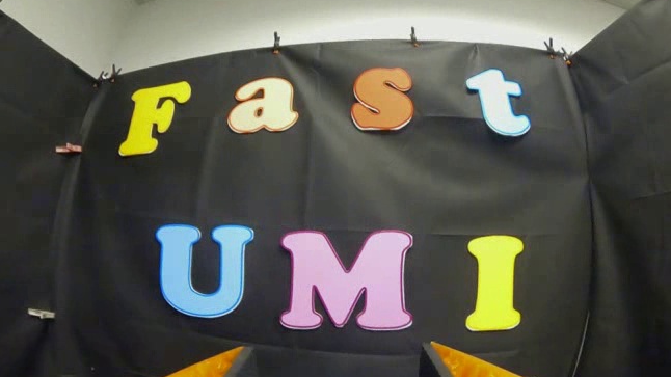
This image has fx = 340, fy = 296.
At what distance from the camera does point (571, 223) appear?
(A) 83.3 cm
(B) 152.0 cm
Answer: A
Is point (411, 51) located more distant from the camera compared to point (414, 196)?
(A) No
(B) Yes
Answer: B
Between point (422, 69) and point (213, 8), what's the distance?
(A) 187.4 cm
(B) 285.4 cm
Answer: A
